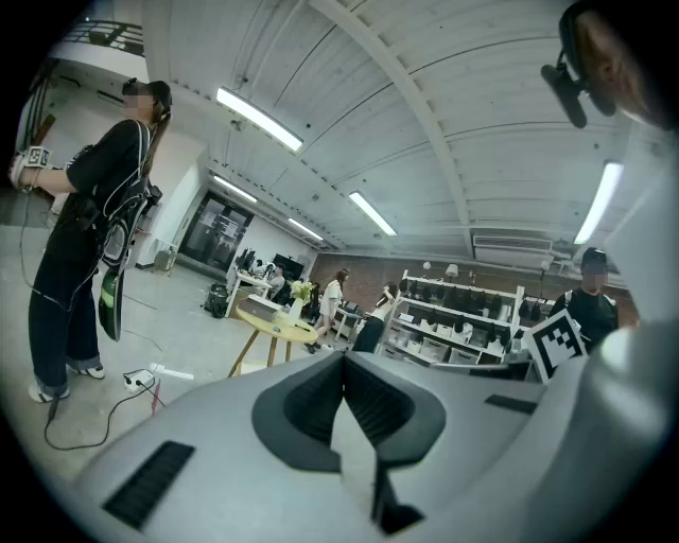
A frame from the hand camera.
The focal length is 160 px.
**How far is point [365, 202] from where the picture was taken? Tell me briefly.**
Approximately 7.5 ft.

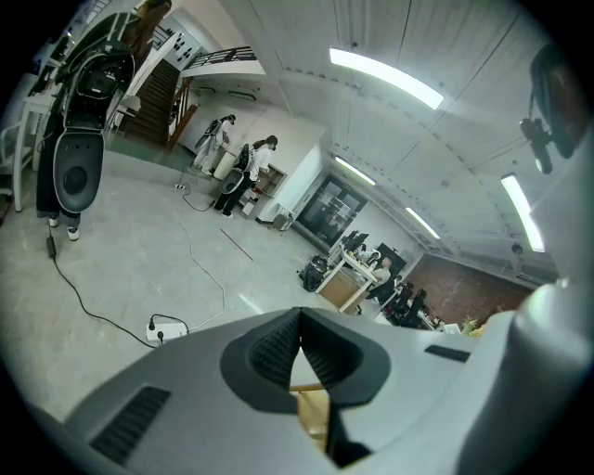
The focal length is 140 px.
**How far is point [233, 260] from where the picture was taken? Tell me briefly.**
Approximately 4.9 ft.

